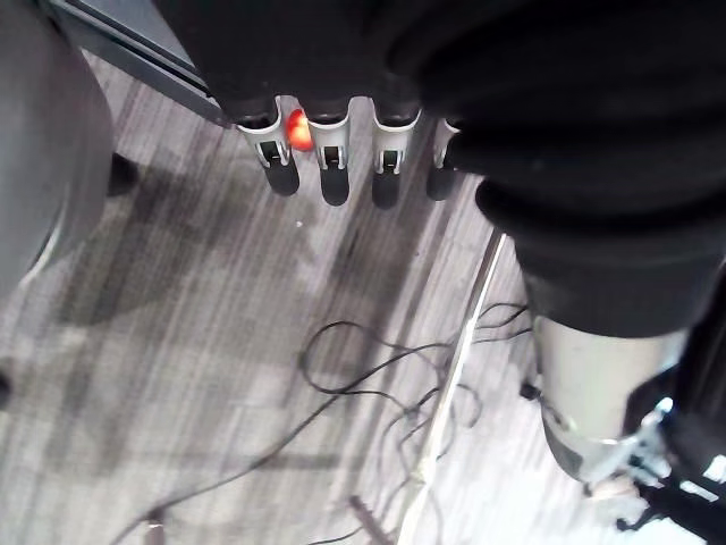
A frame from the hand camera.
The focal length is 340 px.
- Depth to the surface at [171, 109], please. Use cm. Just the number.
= 52.1
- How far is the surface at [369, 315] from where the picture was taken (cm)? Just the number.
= 74.3
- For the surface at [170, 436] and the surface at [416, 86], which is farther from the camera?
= surface at [170, 436]
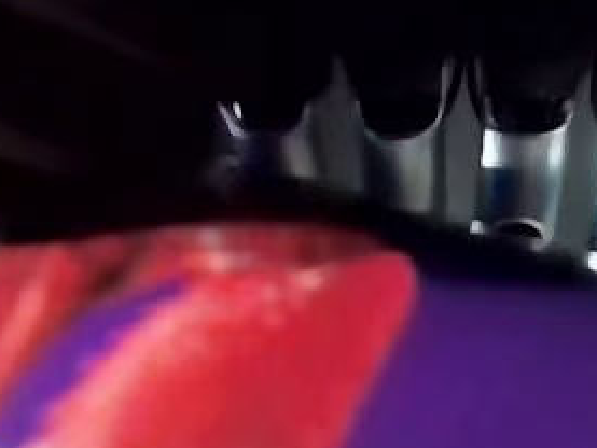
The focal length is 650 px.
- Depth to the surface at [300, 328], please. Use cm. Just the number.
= 6.4
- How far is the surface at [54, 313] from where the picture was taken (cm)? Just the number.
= 7.0
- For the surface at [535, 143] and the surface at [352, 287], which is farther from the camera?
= surface at [535, 143]
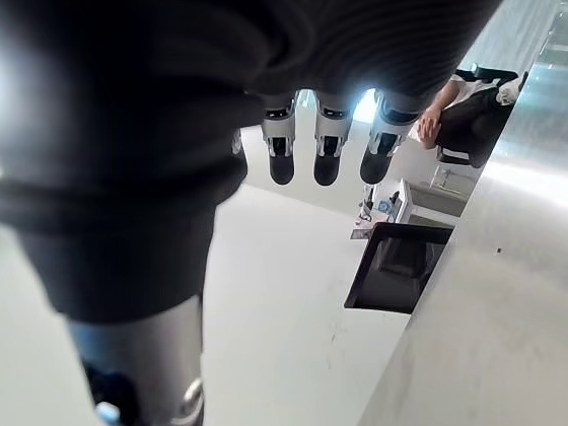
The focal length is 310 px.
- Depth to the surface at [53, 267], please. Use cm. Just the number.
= 5.5
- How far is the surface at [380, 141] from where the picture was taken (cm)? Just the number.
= 15.6
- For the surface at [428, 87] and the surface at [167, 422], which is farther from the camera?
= surface at [428, 87]
